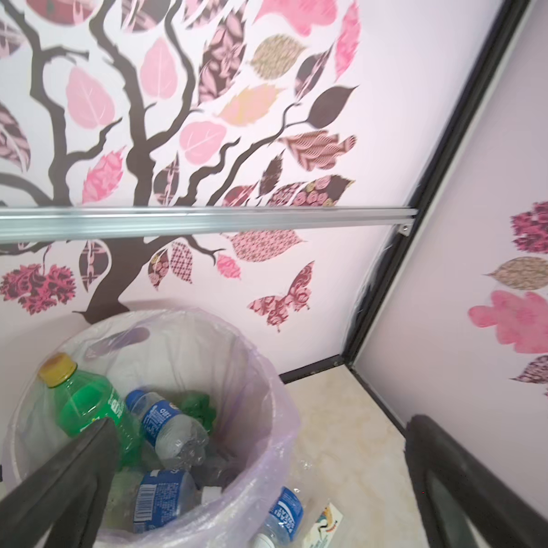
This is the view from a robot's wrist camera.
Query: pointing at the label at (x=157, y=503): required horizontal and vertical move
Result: 9.4 cm to the left; 23.5 cm down.
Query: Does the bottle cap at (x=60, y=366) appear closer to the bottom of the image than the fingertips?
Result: No.
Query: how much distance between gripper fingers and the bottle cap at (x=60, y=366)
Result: About 31.6 cm.
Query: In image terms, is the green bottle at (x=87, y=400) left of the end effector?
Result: Yes.
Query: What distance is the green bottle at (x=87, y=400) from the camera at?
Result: About 33.9 cm.
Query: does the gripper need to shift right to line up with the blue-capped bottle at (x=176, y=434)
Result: No.
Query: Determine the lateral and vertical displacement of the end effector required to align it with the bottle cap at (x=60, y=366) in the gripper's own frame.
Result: 20.8 cm to the left; 15.1 cm down.
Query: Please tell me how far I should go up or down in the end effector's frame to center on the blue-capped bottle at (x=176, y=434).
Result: 27.6 cm down.
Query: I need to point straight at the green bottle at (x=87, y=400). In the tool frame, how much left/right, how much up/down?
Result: 18.7 cm to the left; 19.4 cm down.
